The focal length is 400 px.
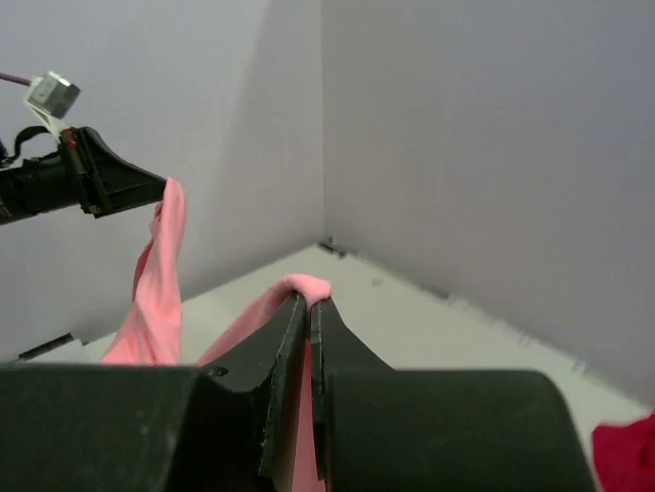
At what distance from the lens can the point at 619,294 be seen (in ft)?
2.365

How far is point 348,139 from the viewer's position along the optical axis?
108.9 centimetres

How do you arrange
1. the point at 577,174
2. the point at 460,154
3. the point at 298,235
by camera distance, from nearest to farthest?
the point at 577,174
the point at 460,154
the point at 298,235

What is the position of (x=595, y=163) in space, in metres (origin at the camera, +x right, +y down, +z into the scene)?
(0.457, -0.151, 0.678)

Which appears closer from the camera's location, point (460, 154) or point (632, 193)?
point (632, 193)

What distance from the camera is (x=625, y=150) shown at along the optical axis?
2.096ft

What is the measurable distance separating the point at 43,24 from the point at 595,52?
89.9 cm

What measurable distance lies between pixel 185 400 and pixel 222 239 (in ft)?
3.493

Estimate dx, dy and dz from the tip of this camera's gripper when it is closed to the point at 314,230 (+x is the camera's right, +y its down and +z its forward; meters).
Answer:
(-0.035, -0.086, 1.131)

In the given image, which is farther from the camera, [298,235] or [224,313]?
[298,235]

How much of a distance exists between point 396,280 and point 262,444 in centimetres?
102.2

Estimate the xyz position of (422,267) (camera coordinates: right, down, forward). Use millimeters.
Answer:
(250, 39, 1062)

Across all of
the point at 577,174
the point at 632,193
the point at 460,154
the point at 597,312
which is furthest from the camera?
the point at 460,154

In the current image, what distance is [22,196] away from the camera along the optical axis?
1.428 ft

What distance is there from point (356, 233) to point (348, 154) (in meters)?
0.235

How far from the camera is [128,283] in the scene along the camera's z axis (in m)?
0.928

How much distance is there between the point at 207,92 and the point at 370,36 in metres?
0.401

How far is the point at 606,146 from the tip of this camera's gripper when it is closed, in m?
0.716

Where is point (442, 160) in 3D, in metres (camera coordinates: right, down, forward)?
(0.258, -0.206, 0.899)

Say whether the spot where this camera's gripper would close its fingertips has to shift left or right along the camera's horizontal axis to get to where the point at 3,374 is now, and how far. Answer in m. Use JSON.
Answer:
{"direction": "left", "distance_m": 0.021}

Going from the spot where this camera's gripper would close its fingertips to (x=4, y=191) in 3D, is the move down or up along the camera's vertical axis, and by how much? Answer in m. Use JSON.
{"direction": "up", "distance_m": 0.082}

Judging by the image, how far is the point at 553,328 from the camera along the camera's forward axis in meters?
0.842

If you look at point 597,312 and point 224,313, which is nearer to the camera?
point 597,312

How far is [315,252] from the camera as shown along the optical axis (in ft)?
3.908

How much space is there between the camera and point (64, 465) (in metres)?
0.028

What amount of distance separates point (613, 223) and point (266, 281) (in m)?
0.768

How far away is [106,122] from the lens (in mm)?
773
